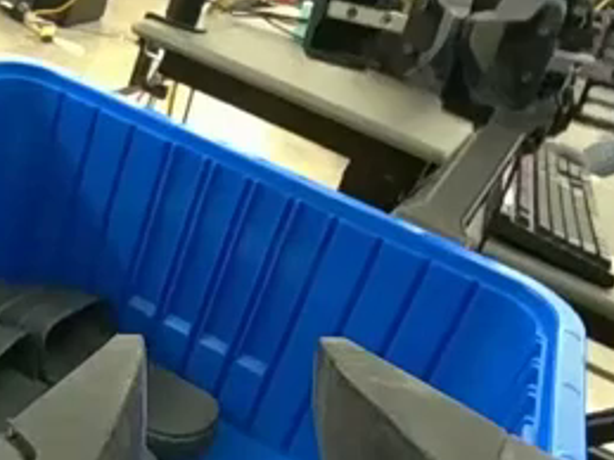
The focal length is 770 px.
Estimate the true distance between the surface at 174,326 and the surface at 17,238. Round it. 6 inches.
Looking at this photo, what's the depth of the surface at 304,221? Round it. 21 inches.
The surface at 117,188 or the surface at 347,183: which one is farther away from the camera? The surface at 347,183.
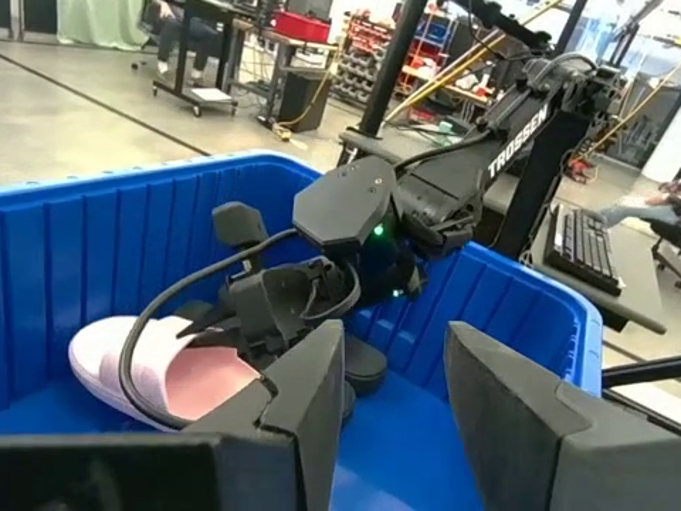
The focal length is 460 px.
Estimate the true distance between the surface at 115,102 and the surface at 128,229. Round it. 145 inches.
Looking at this photo, what's the depth of the surface at 291,90? Round it. 153 inches.
The surface at 128,229 or the surface at 539,462: which one is farther away from the camera? The surface at 128,229.
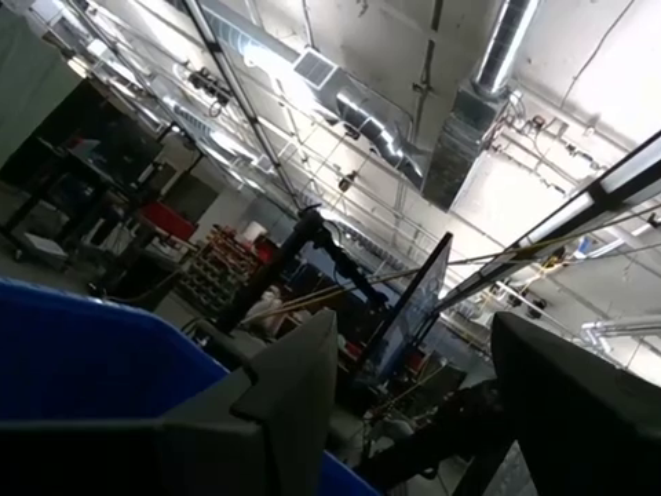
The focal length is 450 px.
Estimate the true distance between the surface at 492,411 and the surface at 581,391. Round it. 21 inches.
Looking at this photo, what's the depth of the surface at 19,59? Round it. 178 inches.
The surface at 581,391 or the surface at 519,423: which one is farther away from the camera? The surface at 519,423.
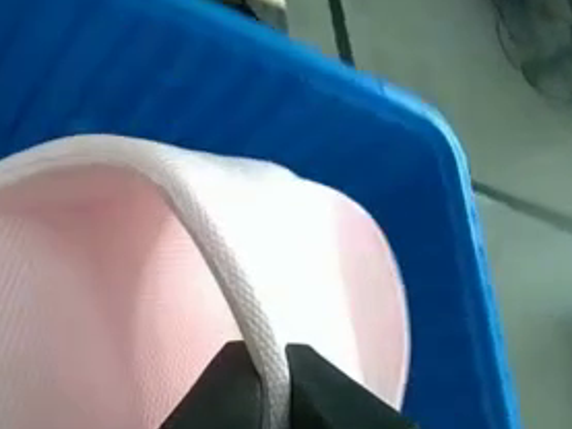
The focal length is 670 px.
Estimate the true distance between the surface at 329,370 and the surface at 488,104. Round it. 124 inches.
Looking at this photo, what's the depth of the surface at 329,370? Round it. 4 inches.
The surface at 250,124 or the surface at 488,104: which one is farther away from the camera? The surface at 488,104.
